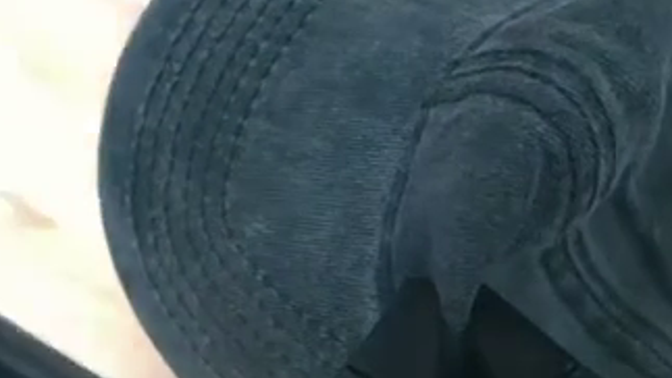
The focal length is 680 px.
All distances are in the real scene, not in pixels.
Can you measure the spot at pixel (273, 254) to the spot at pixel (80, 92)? ~0.193 m
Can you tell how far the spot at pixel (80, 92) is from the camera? ~0.293 m
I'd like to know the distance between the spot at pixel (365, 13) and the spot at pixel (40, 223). ~0.230 m
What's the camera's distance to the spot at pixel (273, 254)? ~0.134 m
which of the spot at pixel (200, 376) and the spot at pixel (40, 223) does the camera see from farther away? the spot at pixel (40, 223)
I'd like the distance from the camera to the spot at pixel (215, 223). ~0.140 m
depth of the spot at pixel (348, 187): ~0.127 m
